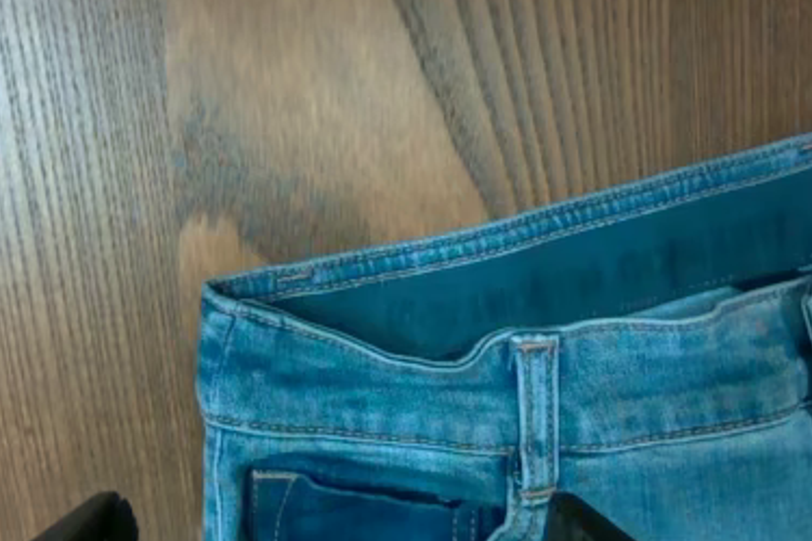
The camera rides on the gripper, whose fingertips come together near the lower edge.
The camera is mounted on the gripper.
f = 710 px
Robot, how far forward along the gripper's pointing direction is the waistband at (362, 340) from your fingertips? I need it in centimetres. 10.8 cm
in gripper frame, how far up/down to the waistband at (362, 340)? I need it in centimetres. 3.5 cm down
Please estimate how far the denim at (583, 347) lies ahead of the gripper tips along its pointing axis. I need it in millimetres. 106 mm
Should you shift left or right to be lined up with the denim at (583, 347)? right
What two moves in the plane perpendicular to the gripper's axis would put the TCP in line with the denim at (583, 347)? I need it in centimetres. 7.2 cm right, 3.6 cm down
